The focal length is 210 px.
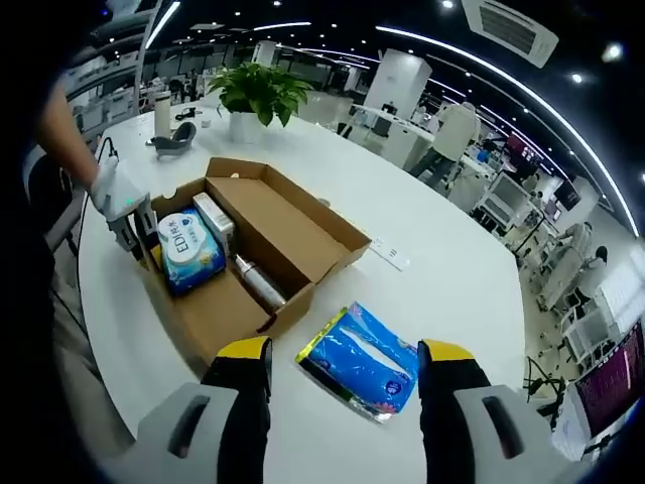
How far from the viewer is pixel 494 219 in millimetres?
2007

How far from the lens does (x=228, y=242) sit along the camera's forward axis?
311 mm

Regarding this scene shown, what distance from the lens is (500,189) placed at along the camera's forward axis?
185.1 cm

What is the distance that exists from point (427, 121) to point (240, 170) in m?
5.65

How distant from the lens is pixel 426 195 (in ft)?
2.68

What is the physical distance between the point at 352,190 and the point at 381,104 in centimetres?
534.3

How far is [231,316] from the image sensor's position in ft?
0.87

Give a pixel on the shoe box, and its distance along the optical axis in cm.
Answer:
(257, 247), 29.0 cm

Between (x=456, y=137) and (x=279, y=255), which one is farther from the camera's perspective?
(x=456, y=137)

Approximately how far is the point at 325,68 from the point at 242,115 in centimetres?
621.0

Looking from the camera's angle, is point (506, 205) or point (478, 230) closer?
point (478, 230)

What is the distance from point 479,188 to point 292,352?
118.43 inches

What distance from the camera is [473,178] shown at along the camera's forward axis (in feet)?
7.81

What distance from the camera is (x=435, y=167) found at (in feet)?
8.08

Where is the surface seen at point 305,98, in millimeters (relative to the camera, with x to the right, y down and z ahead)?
(-121, -527, 616)

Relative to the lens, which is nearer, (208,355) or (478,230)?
(208,355)

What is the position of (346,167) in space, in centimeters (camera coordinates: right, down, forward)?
(2.3, -28.5, 73.8)

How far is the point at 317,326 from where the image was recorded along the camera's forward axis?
0.30 meters

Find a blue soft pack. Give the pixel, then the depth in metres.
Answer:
(363, 365), 0.219 metres
